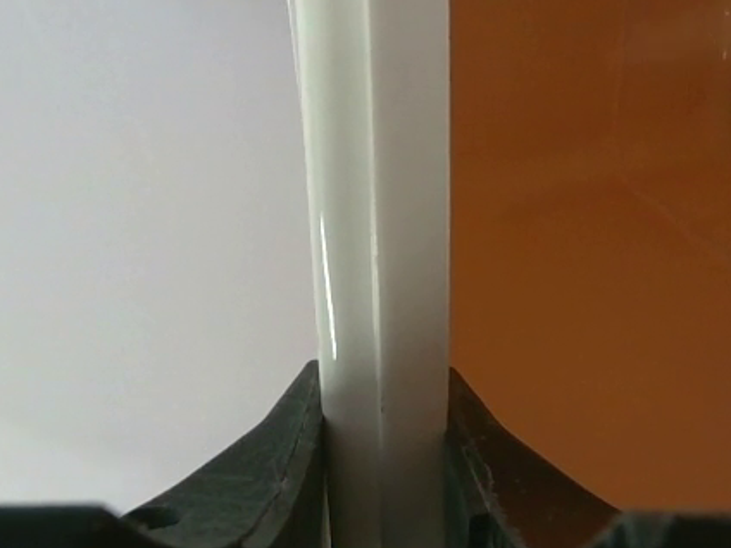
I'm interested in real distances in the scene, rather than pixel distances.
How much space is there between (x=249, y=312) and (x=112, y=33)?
0.732 ft

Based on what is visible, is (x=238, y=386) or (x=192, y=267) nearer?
(x=192, y=267)

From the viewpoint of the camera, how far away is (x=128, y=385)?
56.1 centimetres

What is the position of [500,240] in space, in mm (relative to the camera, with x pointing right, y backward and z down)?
(51, -281, -13)

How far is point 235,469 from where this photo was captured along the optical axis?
0.090 metres

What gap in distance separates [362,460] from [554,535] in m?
0.042

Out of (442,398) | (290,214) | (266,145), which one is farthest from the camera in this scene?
(290,214)

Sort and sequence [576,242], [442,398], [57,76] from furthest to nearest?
[57,76]
[576,242]
[442,398]

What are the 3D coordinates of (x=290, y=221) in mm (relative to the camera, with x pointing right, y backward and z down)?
(-48, -482, -33)

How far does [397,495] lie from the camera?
0.104m

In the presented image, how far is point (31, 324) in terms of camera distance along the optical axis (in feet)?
1.630

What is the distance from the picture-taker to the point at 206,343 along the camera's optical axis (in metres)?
0.548

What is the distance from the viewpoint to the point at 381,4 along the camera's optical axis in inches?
3.67

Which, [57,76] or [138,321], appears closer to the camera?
[57,76]

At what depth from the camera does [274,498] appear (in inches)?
3.18

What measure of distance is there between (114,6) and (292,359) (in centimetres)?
30.1

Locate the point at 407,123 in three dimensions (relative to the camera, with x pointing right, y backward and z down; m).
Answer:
(0.006, -0.097, -0.019)

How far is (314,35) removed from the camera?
0.095 meters

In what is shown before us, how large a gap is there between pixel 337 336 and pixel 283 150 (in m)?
0.348

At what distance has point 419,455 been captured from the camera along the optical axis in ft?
0.338

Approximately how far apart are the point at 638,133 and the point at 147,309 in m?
0.344

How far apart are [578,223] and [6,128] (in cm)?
29.4
